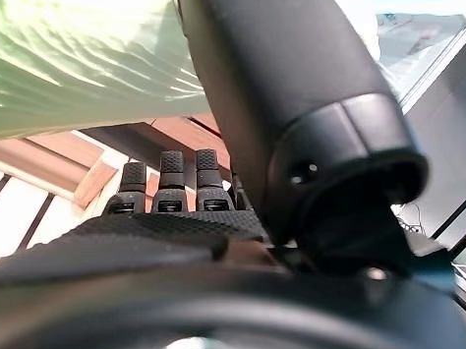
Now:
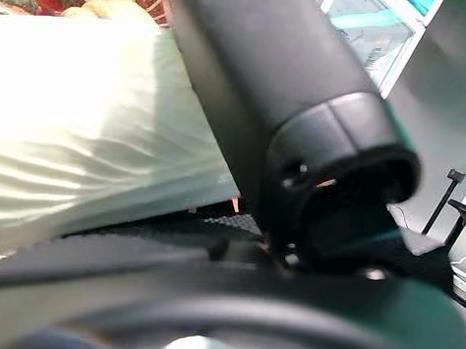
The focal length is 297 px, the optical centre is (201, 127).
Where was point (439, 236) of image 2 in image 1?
[450, 239]
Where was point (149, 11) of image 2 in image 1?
out of view
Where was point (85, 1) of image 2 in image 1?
out of view
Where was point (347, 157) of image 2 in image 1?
on the gripper
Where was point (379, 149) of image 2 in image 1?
on the gripper
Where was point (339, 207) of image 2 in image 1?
on the gripper
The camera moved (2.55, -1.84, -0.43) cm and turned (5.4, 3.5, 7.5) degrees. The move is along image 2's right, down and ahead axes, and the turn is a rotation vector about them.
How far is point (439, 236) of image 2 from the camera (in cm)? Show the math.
Match in image 1: (450, 239)
Lens distortion: small
Corrected for the turn = (450, 239) rotated by (-5.4, -3.5, -7.5) degrees = (442, 233)
Disparity in x = 442 - 439 = 3 px, too small to triangulate
Estimated depth ≈ 155.5 cm
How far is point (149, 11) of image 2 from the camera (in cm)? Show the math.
Match in image 1: out of view, so can't triangulate
Estimated depth ≈ 51.3 cm
